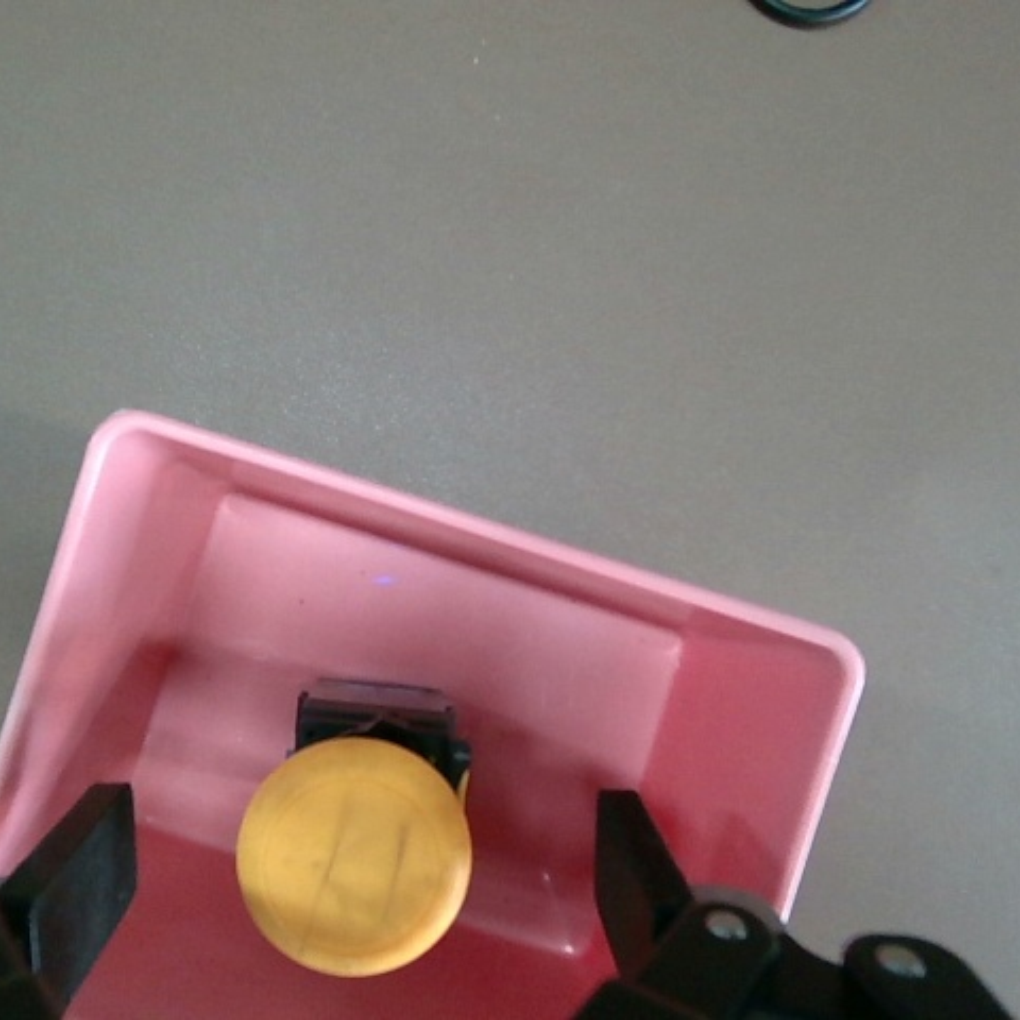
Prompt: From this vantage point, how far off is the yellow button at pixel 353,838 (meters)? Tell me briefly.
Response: About 0.131 m.

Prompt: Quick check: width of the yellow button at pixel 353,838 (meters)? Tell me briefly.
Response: About 0.038 m.

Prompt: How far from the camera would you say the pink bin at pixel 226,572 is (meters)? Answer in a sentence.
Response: It's roughly 0.213 m from the lens.

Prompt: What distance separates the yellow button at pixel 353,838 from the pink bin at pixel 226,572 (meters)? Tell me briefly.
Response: About 0.099 m apart.

